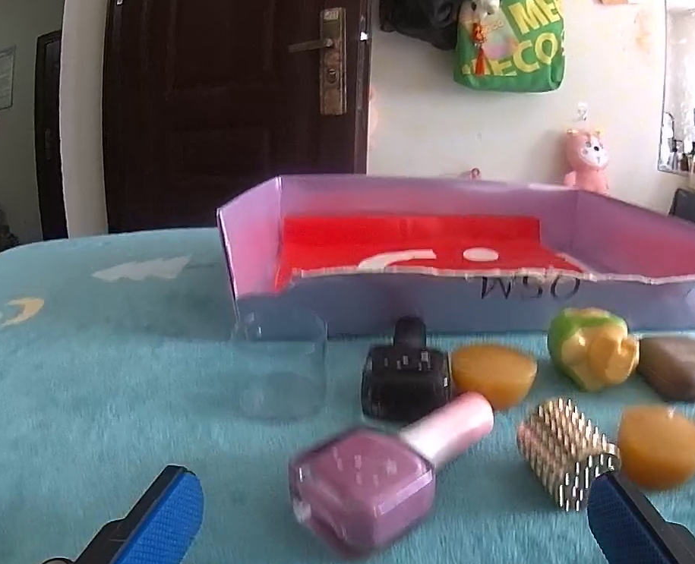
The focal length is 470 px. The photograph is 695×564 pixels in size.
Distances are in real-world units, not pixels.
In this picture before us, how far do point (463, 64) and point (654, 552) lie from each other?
128.8 centimetres

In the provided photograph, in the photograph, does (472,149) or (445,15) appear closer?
(445,15)

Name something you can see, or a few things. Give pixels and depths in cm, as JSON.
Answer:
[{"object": "empty box", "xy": [465, 302], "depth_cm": 23.7}]

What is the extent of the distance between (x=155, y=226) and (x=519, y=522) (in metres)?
1.34

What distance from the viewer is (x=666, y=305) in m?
0.25

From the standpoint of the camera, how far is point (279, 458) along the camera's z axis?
6.12 inches

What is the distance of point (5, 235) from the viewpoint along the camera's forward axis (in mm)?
3349

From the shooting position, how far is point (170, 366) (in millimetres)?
222

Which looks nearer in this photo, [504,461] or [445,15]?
[504,461]

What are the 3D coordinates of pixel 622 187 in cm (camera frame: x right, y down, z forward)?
(91.5, -34.8, 137.3)

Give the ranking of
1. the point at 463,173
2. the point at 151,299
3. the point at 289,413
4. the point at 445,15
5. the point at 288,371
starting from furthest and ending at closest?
1. the point at 463,173
2. the point at 445,15
3. the point at 151,299
4. the point at 288,371
5. the point at 289,413

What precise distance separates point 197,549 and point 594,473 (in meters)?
0.12

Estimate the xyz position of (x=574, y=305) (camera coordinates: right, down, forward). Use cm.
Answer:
(12.7, 1.1, 24.2)

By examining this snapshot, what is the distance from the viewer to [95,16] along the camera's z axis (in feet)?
3.88

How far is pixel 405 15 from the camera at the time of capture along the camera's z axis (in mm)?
1127

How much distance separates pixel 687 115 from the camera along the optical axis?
1289 mm

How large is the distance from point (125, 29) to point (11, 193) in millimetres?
3188

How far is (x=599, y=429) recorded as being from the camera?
0.534 ft
